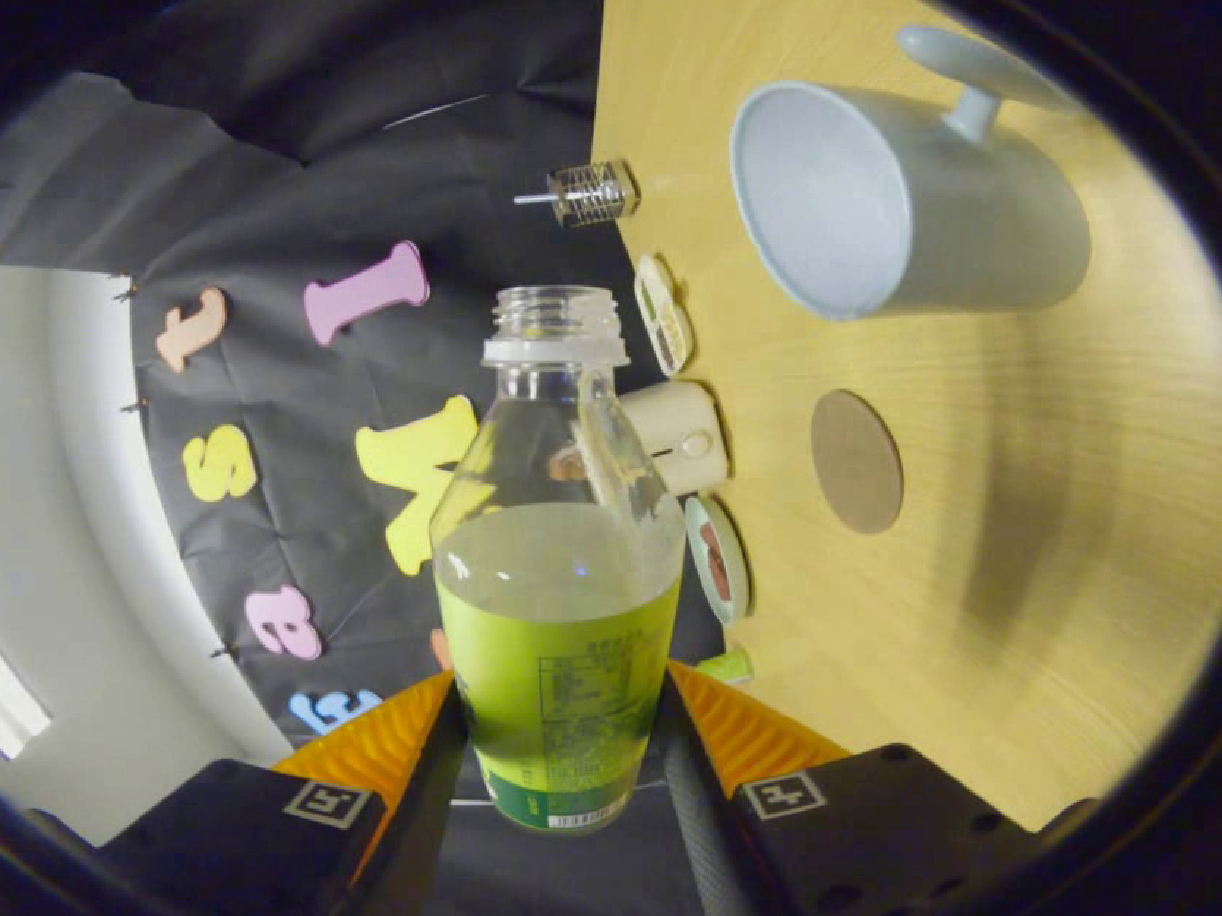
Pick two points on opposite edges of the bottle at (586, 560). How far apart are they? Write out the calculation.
Actual size ≈ 5.6 cm
Endpoints: (433, 560), (682, 560)
Size in the image = 682 − 433 = 249 px
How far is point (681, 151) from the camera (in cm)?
34.1
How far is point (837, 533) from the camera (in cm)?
34.6
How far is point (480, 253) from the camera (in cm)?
76.9
